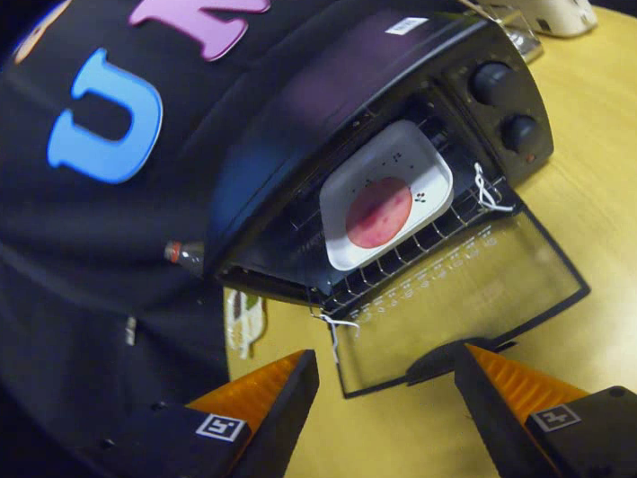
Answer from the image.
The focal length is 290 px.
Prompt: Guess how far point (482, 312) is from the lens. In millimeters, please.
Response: Point (482, 312) appears at a camera distance of 238 millimeters.

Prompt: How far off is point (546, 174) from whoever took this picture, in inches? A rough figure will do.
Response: The depth of point (546, 174) is 9 inches.

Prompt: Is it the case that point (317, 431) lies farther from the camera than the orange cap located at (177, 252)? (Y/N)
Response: N

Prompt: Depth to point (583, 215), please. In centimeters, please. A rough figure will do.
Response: The range from the camera to point (583, 215) is 19 centimeters.

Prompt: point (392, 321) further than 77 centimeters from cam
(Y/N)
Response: N

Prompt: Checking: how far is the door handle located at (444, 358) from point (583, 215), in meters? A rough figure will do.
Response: In the real scene, the door handle located at (444, 358) and point (583, 215) are separated by 0.22 meters, point to point.

